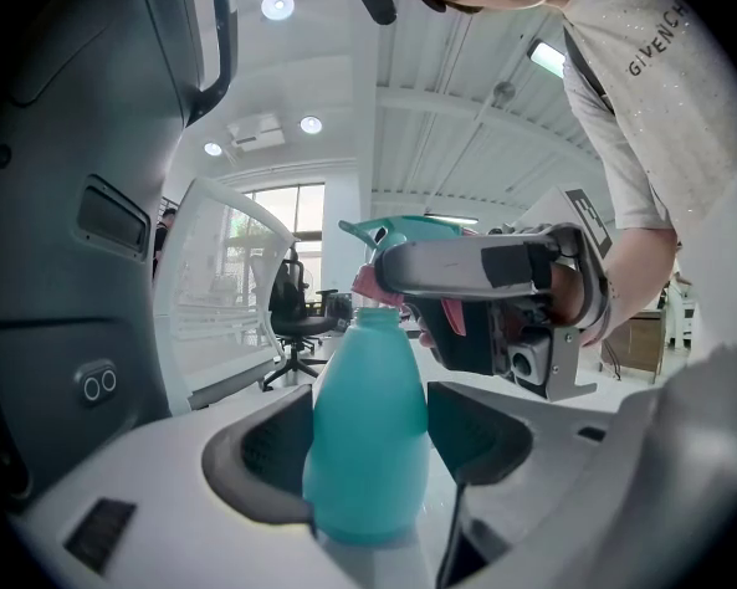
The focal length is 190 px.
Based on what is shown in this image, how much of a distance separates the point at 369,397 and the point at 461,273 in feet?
0.25

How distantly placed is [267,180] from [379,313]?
6.36 m

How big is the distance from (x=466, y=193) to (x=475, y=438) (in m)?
4.12

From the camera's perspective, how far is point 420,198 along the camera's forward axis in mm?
3226

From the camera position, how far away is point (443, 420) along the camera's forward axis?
8.9 centimetres

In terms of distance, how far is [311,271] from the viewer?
16.963 ft

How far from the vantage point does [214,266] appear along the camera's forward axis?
39.4cm

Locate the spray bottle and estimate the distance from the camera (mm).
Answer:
(368, 441), 86 mm

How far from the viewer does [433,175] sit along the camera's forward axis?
2686 millimetres

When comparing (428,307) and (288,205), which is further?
(288,205)

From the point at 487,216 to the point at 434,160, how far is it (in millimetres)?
1897

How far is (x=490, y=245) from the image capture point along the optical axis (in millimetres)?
74

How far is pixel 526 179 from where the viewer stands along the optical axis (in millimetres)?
2411

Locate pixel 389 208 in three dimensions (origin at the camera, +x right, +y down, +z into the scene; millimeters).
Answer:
(412, -1684, 3454)

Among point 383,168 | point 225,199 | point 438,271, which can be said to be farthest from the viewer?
point 383,168

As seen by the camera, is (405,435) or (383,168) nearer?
(405,435)

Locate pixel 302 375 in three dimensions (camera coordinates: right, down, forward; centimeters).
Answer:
(-53.9, 66.7, 141.4)

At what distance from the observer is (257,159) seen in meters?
4.00
